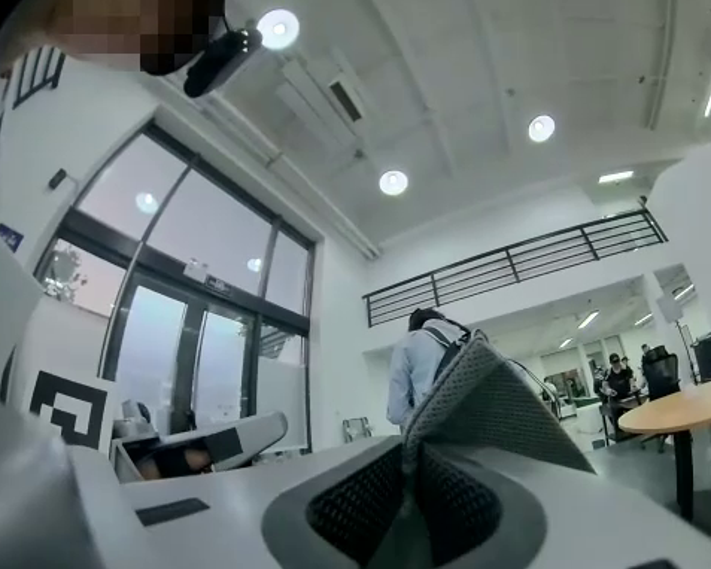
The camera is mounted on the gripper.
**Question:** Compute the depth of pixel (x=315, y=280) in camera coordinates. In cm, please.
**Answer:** It's about 413.2 cm away.

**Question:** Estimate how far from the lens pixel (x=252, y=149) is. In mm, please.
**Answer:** Estimated at 3335 mm.

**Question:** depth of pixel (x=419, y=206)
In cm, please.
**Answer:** Maybe 480.0 cm.

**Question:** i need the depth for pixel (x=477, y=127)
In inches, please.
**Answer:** Pixel (x=477, y=127) sits about 143.5 in away.

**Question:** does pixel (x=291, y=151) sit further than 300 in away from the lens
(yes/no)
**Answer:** No

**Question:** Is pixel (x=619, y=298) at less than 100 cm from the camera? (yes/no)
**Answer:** No

